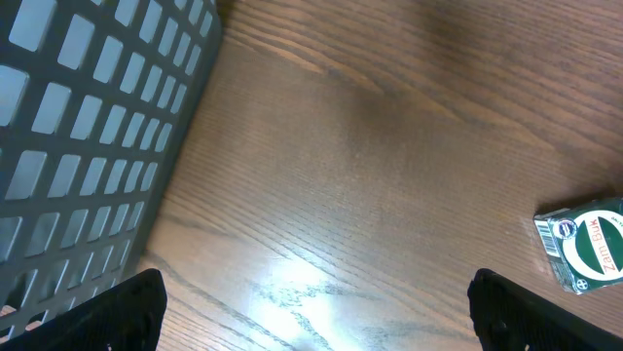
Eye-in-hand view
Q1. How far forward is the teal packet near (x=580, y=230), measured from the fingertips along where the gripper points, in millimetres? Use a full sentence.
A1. The teal packet near (x=580, y=230) lies ahead of the gripper tips, along the gripper axis, by 137 millimetres.

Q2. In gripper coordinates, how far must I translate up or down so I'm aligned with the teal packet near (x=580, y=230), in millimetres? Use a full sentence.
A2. For the arm to point straight at the teal packet near (x=580, y=230), its up/down shift in the end effector's frame is 77 millimetres down.

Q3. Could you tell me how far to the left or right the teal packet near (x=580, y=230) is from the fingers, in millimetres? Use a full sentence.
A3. In the left-right direction, the teal packet near (x=580, y=230) is displaced from the claw by 215 millimetres right.

